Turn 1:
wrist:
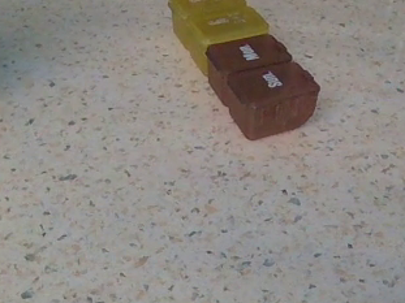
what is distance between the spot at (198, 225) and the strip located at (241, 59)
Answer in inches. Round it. 4 inches
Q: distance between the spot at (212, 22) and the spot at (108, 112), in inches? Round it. 3 inches
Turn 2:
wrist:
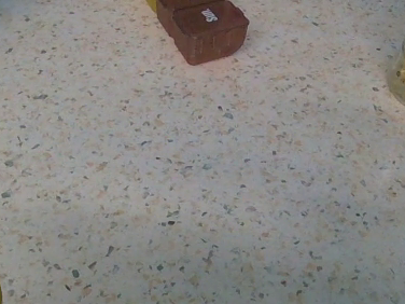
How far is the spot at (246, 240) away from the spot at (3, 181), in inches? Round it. 4 inches
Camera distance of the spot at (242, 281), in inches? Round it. 7 inches
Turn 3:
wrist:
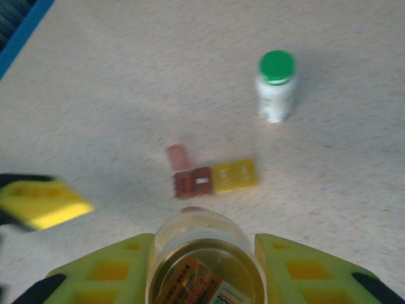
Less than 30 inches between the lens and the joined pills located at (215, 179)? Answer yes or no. yes
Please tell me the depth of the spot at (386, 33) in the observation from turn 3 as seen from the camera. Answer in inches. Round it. 15 inches
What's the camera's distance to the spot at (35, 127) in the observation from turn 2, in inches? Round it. 8 inches
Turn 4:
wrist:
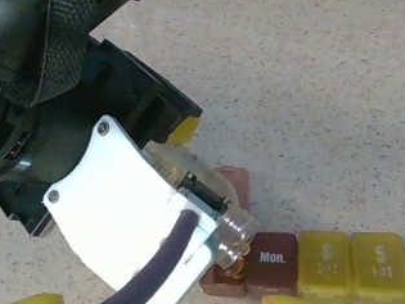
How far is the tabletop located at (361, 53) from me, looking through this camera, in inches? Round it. 19 inches
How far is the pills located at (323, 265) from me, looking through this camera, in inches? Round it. 12 inches
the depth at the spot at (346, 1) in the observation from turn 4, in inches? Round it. 21 inches
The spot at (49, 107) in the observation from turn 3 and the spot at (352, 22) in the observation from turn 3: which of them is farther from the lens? the spot at (49, 107) in the observation from turn 3
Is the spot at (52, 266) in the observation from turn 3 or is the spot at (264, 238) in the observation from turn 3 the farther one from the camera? the spot at (52, 266) in the observation from turn 3
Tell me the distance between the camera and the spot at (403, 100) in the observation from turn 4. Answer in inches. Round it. 16 inches
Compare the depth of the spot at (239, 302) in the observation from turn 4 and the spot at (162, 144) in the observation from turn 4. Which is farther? the spot at (239, 302) in the observation from turn 4
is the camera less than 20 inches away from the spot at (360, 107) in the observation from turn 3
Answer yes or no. yes
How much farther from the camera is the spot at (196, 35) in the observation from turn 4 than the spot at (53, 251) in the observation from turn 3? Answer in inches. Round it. 6 inches
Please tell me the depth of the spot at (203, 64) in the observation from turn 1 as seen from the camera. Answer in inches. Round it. 11 inches
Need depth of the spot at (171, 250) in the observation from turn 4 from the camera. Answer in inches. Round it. 6 inches
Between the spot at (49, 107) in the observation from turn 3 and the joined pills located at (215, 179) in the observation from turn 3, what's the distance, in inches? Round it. 15 inches
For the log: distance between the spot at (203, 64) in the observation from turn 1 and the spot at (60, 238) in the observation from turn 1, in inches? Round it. 5 inches
